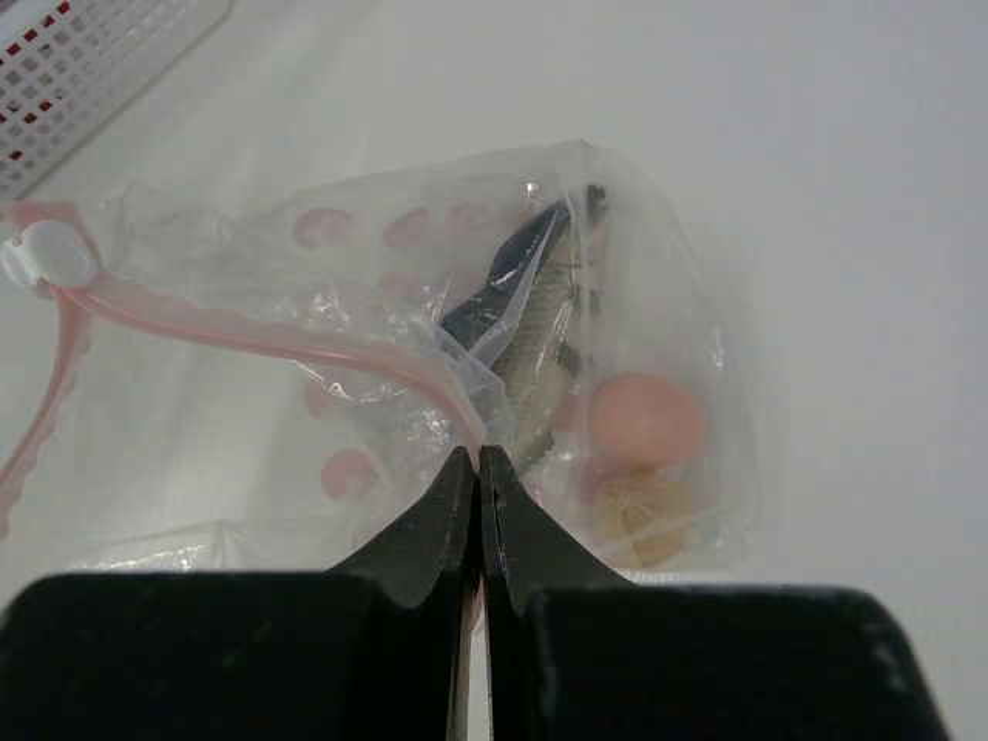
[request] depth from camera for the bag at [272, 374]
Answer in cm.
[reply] 34.5 cm.
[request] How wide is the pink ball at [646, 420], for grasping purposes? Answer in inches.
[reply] 2.4 in.
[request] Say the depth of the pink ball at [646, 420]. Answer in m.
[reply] 0.317 m.
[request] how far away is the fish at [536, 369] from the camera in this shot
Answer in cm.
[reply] 32.3 cm.
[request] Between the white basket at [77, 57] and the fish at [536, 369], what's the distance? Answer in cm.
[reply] 30.0 cm.
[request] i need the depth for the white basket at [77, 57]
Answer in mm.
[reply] 323 mm.
